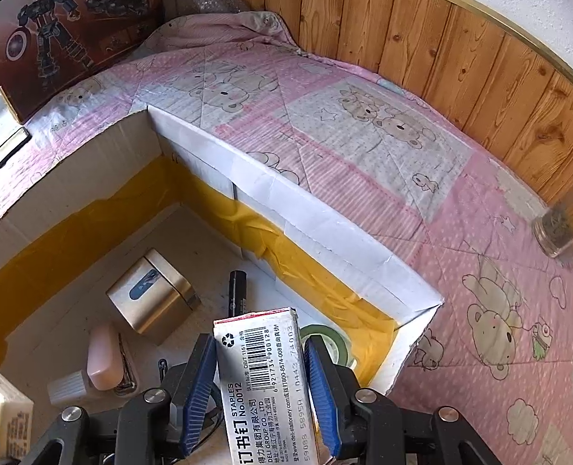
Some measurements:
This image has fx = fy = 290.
As far as I can tell, the spot at (350, 40) is 17.4 in from the camera.
Comparing the spot at (69, 176) and the spot at (124, 427), the smaller distance from the camera belongs to the spot at (124, 427).
The direct distance between the spot at (179, 454) and the spot at (279, 248) works out to 5.4 in.
Of the two, the spot at (286, 246) and the spot at (179, 454), the one nearest the camera is the spot at (179, 454).
As for the spot at (279, 248) and the spot at (280, 124), the farther away is the spot at (280, 124).
